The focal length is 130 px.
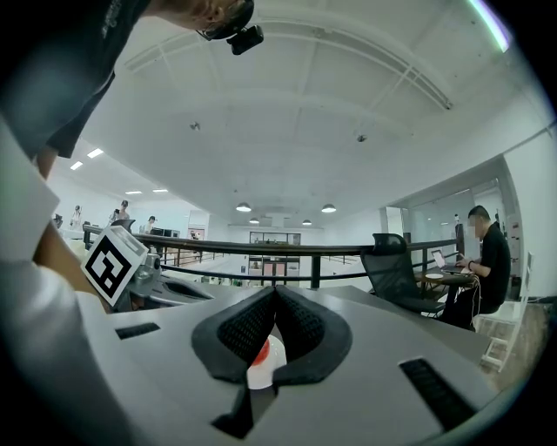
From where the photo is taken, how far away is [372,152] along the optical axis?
9.719 feet

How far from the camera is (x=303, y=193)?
5528 mm

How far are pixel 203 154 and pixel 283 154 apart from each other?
2301 mm

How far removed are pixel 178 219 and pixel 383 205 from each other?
7379mm

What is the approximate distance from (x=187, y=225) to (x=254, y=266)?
13.785 ft

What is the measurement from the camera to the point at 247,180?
4.72 m

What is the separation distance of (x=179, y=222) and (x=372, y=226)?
23.935 feet

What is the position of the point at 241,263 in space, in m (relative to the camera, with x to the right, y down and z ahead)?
(-2.105, 2.538, 7.239)

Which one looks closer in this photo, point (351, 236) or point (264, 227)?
point (351, 236)

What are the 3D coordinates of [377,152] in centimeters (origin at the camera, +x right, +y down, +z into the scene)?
(274.0, -186.5, 289.1)

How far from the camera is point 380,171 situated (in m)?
3.06

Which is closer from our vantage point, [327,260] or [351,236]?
[351,236]

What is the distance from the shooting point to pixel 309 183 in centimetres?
476.3

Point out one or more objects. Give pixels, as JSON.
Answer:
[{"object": "apple", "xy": [259, 351]}]

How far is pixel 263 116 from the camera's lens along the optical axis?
2.30 m

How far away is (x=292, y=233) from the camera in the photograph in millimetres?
6525

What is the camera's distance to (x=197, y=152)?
3.11m

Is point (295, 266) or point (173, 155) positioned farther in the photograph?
point (295, 266)
